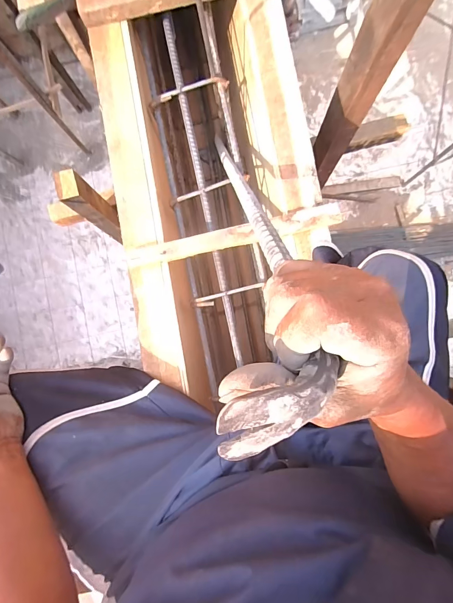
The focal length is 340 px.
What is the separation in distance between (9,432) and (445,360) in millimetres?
550

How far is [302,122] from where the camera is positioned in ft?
1.794

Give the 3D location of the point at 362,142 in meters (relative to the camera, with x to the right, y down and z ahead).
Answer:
(0.389, -0.456, 0.961)

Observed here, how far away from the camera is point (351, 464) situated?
379mm

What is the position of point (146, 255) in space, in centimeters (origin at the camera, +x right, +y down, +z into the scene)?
(-13.1, -7.5, 55.0)

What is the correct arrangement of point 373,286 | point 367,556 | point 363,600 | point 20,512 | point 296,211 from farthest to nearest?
point 296,211 → point 20,512 → point 367,556 → point 363,600 → point 373,286

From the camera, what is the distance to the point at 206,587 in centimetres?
25.2

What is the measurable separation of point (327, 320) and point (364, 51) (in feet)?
2.038

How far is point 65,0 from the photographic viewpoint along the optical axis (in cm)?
53.7

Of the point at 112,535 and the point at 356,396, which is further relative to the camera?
the point at 112,535

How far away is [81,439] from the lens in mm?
452

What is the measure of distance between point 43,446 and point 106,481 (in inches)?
3.73

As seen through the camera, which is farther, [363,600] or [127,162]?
[127,162]

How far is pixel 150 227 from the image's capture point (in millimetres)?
563

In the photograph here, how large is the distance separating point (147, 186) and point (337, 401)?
496 mm

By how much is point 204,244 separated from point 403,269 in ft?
0.942

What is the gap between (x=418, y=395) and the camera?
0.751 ft

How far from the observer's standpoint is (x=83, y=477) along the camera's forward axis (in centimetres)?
43.1

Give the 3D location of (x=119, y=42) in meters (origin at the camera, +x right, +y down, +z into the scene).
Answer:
(-0.182, -0.441, 0.572)

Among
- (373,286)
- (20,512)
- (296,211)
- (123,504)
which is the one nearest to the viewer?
(373,286)

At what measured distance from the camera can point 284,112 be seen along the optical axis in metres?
0.550

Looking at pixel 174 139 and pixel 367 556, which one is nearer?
pixel 367 556

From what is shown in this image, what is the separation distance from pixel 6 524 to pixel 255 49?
73.6cm
